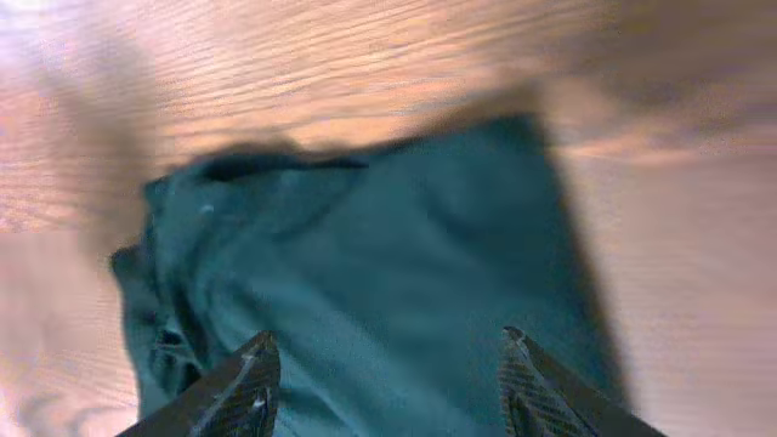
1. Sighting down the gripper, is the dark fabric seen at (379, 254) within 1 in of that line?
No
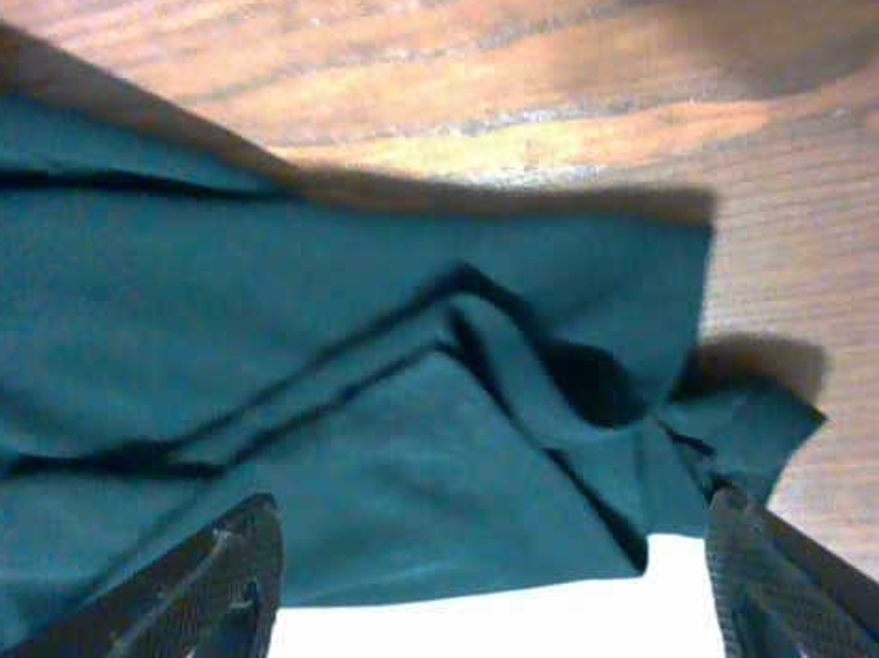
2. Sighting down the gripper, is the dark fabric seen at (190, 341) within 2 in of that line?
No
